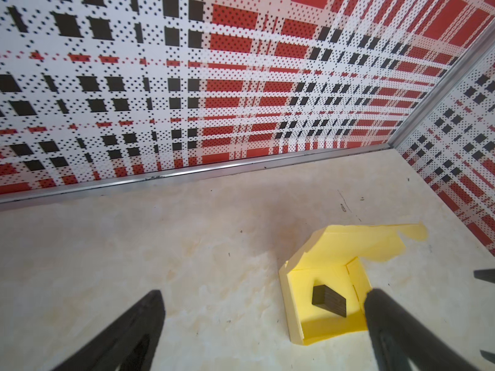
Would the gripper's fingertips stop short of the paper box at (344,277) on a forward move of 40 cm? Format: JSON Answer: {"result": false}
Would the gripper's fingertips need to travel 60 cm or less in a straight line to reach the small dark brown wedge-shaped block at (328,299)? Format: JSON Answer: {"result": true}
jaws left of the paper box at (344,277)? Format: JSON Answer: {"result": true}
